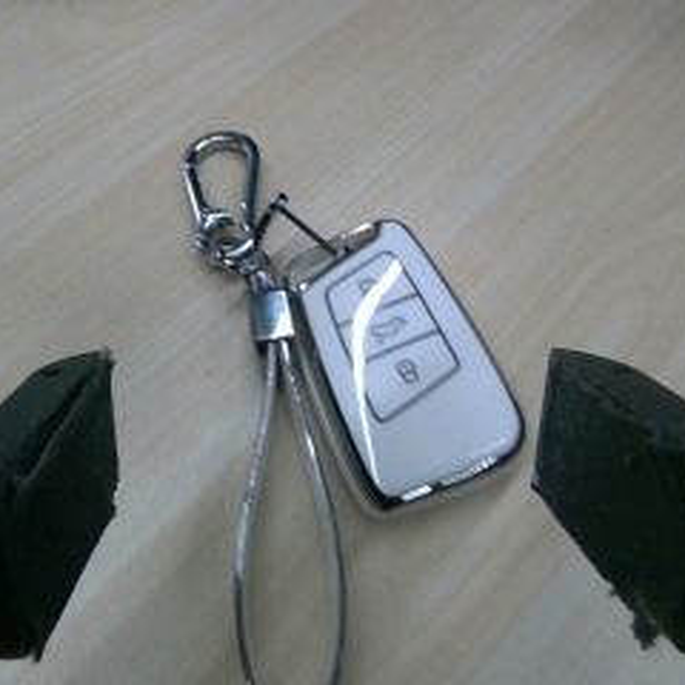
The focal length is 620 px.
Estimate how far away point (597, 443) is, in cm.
7.9
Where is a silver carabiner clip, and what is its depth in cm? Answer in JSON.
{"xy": [226, 235], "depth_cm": 16.2}
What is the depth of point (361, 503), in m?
0.13
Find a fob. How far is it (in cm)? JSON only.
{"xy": [412, 398], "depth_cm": 13.4}
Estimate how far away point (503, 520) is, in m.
0.14
